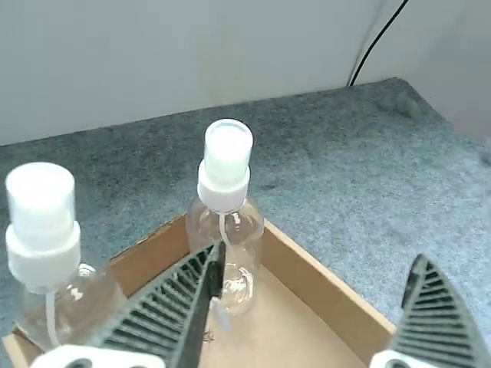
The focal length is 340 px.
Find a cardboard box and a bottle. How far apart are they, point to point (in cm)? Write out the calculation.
Cardboard box: at (308, 321), depth ≈ 23.4 cm
Bottle: at (222, 214), depth ≈ 16.7 cm
Gap across the image ≈ 9.3 cm
Depth gap = 23.4 − 16.7 = 6.7 cm
Straight-line distance = √(gap across the image² + depth gap²) = √(9.3² + 6.7²) = 11.5 cm
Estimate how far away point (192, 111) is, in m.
0.390
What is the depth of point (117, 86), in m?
0.338
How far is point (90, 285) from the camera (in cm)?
14.5
